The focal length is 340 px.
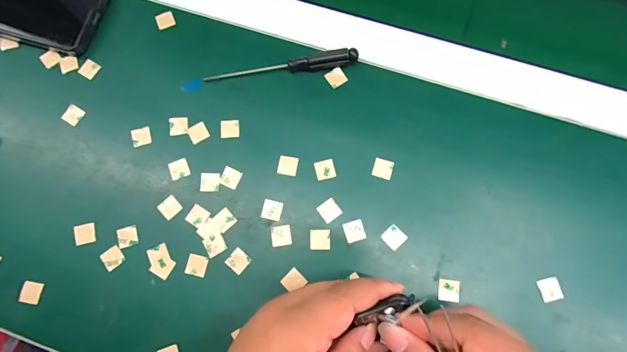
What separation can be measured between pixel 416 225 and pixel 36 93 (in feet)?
1.12

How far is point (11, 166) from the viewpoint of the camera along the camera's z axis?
28.4cm

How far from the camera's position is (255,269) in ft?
0.85

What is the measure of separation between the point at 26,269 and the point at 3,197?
66 millimetres

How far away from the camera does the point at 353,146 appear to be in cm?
28.1

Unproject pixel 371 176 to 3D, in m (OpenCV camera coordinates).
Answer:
(0.048, 0.001, 0.275)

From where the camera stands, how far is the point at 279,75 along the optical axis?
29.6 cm

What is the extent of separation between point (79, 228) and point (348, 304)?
0.22 m

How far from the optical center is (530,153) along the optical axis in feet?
0.92

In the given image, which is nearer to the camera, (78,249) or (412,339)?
(412,339)

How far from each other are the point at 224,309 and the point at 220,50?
22.1 centimetres

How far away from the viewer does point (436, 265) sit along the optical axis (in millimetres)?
258

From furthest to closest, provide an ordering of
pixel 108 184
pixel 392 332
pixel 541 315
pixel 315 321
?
pixel 108 184 > pixel 541 315 > pixel 392 332 > pixel 315 321

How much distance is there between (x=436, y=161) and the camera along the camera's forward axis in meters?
0.28

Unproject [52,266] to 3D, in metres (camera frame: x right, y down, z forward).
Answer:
(-0.205, 0.071, 0.265)

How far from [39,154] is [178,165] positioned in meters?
0.12

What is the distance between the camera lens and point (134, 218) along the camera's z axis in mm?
271

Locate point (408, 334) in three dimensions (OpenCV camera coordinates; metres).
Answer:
(0.058, 0.096, 0.204)

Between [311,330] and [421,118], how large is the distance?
0.624 ft

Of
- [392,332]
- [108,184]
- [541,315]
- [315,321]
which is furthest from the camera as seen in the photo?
[108,184]

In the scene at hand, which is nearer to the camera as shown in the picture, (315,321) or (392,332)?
(315,321)

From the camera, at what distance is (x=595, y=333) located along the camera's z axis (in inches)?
9.72
